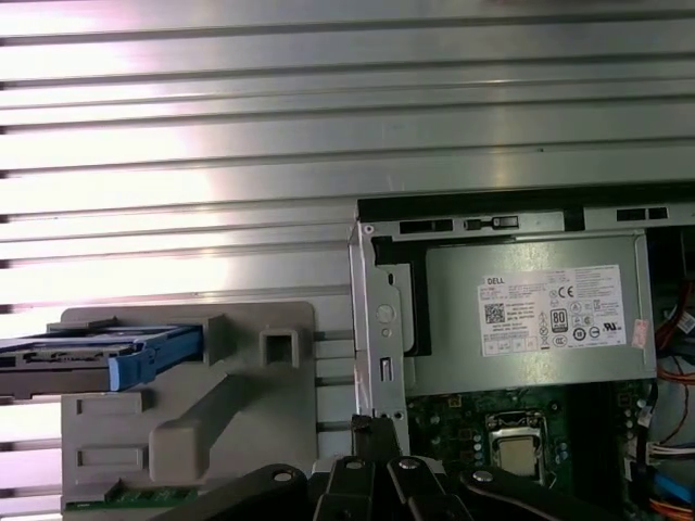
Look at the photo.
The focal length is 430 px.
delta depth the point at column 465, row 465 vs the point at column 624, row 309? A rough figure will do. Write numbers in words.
Five inches
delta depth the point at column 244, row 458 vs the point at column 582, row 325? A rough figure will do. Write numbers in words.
Six inches
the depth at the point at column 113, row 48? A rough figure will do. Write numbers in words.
Fifteen inches
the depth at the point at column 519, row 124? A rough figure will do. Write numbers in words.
Fifteen inches
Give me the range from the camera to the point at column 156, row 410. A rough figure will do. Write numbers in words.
Fourteen inches
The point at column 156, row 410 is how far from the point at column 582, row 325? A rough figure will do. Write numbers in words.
Thirteen inches
